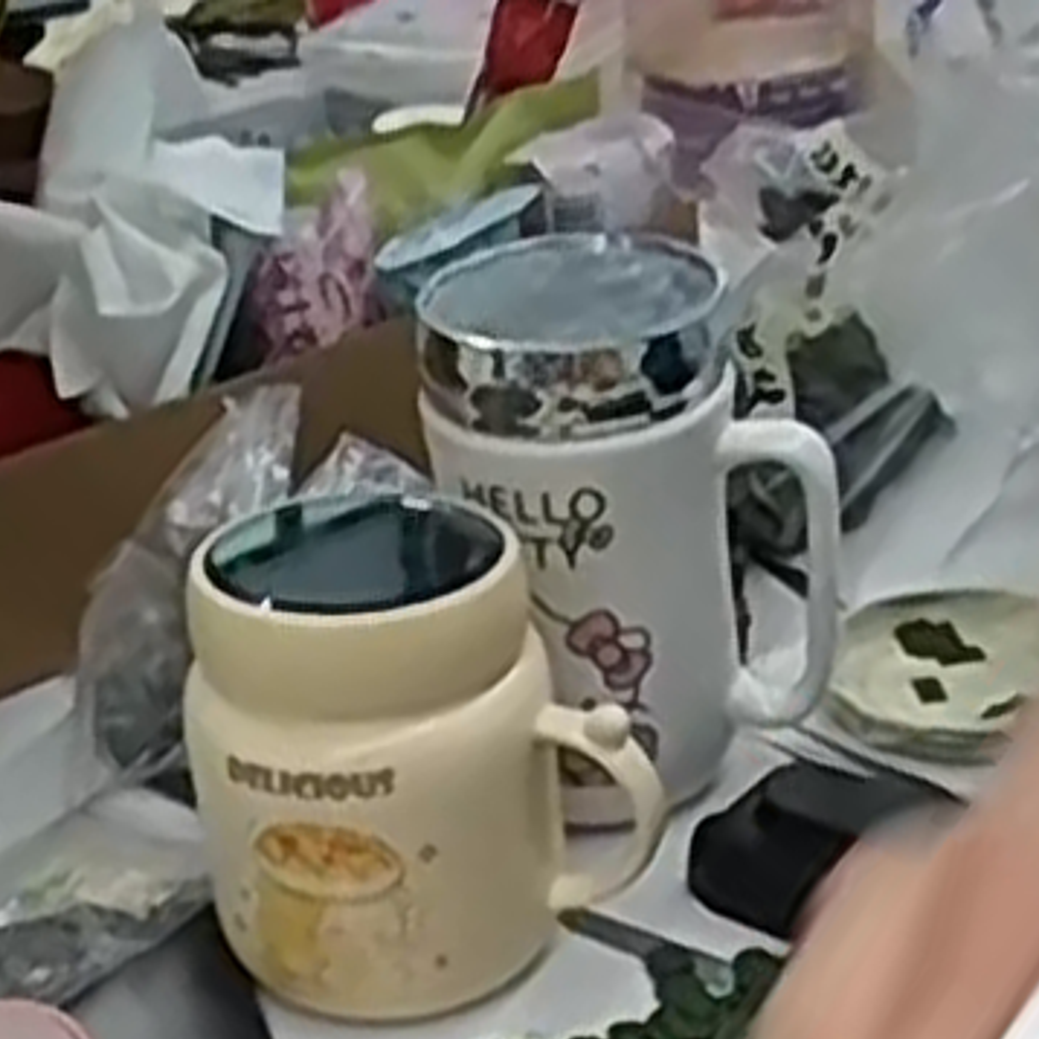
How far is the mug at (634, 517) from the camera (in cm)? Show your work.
Edges: (515, 239), (789, 725)
Real size ≈ 14.2 cm
Apparent size = √((789 - 515)² + (725 - 239)²) = 558 px
Focal length ≈ 2030 px
Depth = focal length · real size / apparent size = 2030 · 14.2 / 558 = 51.7 cm
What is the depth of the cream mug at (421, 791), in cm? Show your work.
Edges: (421, 493), (421, 1021)
Real size ≈ 12.4 cm
Apparent size = 1021 - 493 = 528 px
Depth = focal length · real size / apparent size = 2030 · 12.4 / 528 = 47.7 cm
